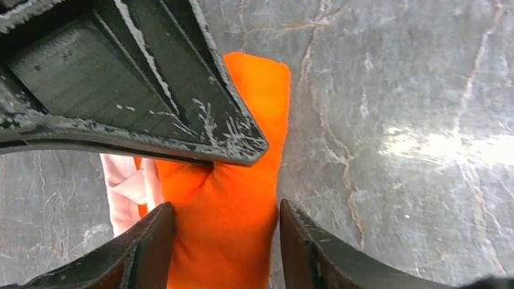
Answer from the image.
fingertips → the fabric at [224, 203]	1 cm
